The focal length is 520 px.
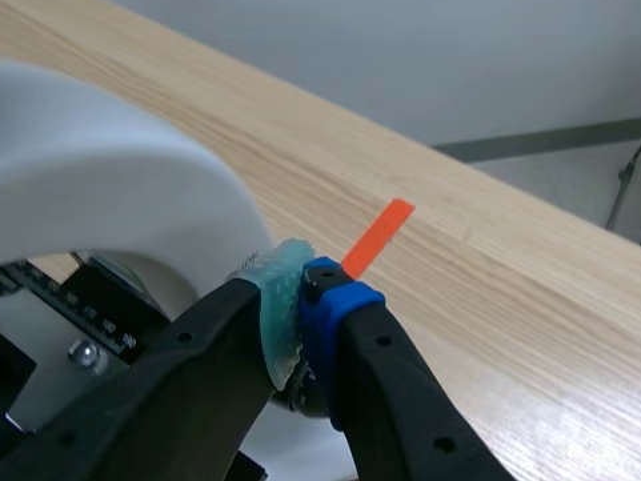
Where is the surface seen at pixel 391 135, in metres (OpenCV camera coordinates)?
(0.067, -0.099, 0.495)

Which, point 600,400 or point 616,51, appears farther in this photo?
point 616,51

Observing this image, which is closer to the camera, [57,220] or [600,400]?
[57,220]

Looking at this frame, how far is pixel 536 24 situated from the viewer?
1.097m

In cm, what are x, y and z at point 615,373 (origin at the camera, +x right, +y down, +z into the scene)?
(20.7, 9.3, 34.8)

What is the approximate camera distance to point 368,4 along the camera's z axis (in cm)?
100.2

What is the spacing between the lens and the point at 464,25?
1082mm

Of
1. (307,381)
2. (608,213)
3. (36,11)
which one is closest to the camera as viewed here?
(307,381)

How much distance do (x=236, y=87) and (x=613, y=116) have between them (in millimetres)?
1105

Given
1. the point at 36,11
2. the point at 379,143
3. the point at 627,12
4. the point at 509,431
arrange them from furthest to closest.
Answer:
1. the point at 627,12
2. the point at 36,11
3. the point at 379,143
4. the point at 509,431

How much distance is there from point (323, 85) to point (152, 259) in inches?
39.76

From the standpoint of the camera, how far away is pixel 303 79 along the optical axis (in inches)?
42.61

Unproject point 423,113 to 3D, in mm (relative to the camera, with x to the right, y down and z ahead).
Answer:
(243, -298, 1236)

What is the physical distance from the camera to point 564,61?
1.171 metres

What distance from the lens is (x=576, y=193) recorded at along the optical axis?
4.425 feet

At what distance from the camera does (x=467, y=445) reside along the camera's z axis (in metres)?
0.065

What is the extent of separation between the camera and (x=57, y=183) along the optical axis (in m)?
0.118

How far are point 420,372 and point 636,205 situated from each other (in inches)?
58.72

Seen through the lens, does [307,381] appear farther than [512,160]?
No

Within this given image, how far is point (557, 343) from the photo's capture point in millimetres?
365

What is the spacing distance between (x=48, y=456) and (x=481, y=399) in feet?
1.076

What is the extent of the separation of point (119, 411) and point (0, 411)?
0.427 feet
